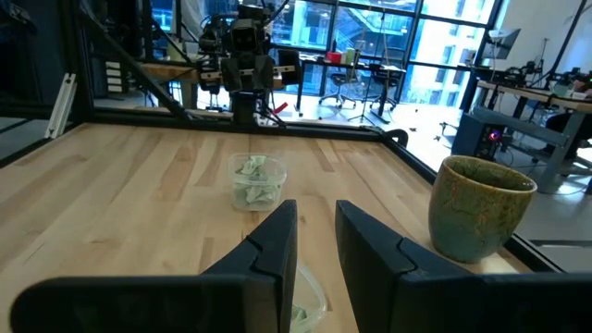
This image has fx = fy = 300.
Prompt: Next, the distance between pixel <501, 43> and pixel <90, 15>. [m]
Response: Approx. 4.13 meters

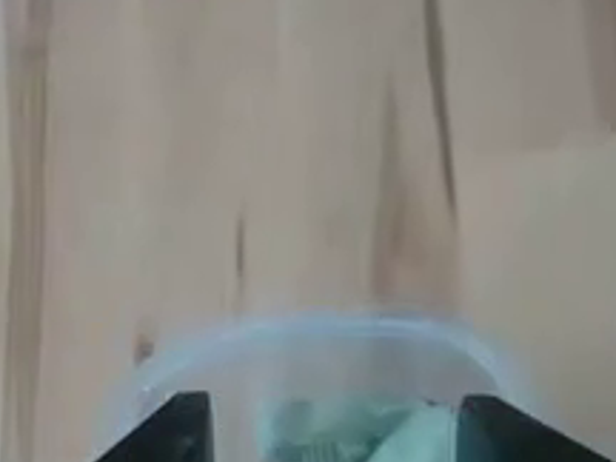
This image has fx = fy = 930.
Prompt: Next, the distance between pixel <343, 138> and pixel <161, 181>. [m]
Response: Approx. 0.05 meters

